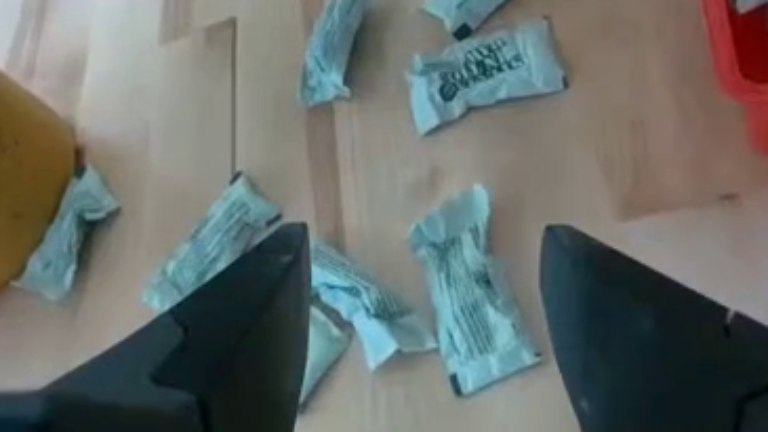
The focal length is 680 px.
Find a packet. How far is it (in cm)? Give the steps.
Position in the image: (501, 66)
Endpoints: (411, 97), (553, 52)
Apparent size = √((553 - 411)² + (97 - 52)²) = 149 px
Actual size ≈ 5.2 cm
Depth = focal length · actual size / apparent size = 680 · 5.2 / 149 = 23.7 cm
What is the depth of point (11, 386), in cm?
25.9
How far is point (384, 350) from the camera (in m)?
0.20
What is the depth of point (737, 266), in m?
0.18
